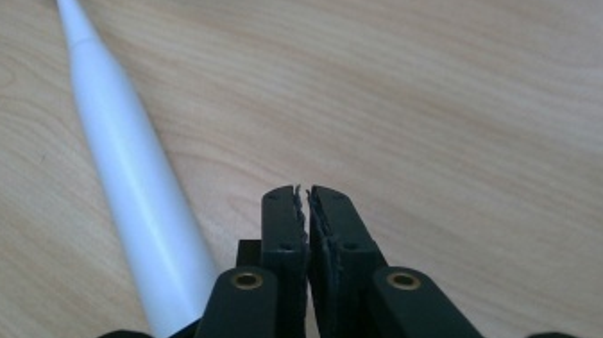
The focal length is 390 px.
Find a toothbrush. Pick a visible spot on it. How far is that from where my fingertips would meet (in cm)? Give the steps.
Where the fingertips would meet: pixel (300, 215), depth ~ 11.2 cm
Toothbrush: pixel (170, 263), depth ~ 12.5 cm
Forward = object depth - fingertip depth = 12.5 - 11.2 = 1.3 cm
Right of the fingertips ~ -4.1 cm
Down from the fingertips ~ 1.6 cm
Total distance = sqrt(forward**2 + right**2 + down**2) = sqrt(1.3**2 + (-4.1)**2 + 1.6**2) = 4.6 cm
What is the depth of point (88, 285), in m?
0.135
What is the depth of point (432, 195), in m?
0.145
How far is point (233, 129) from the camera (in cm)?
16.1
